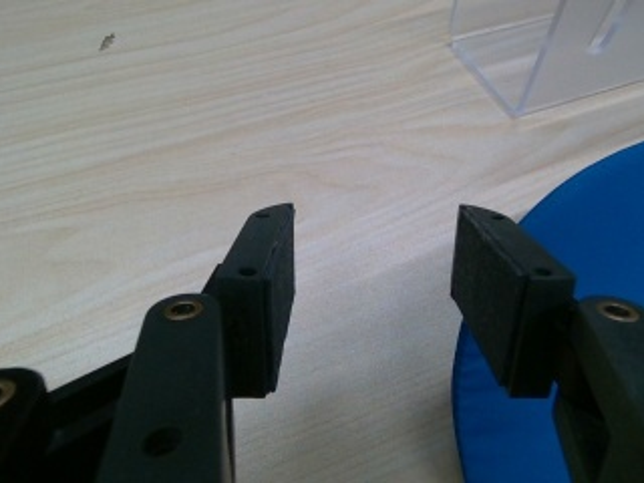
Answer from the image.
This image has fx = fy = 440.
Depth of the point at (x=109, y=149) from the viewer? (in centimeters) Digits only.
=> 19.6
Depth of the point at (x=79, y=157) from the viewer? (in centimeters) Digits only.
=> 19.5
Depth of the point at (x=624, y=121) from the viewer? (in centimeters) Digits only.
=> 19.3
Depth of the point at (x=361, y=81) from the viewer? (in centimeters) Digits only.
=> 21.5
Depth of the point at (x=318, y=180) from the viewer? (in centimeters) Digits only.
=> 18.2
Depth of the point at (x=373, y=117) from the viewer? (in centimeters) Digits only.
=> 20.1
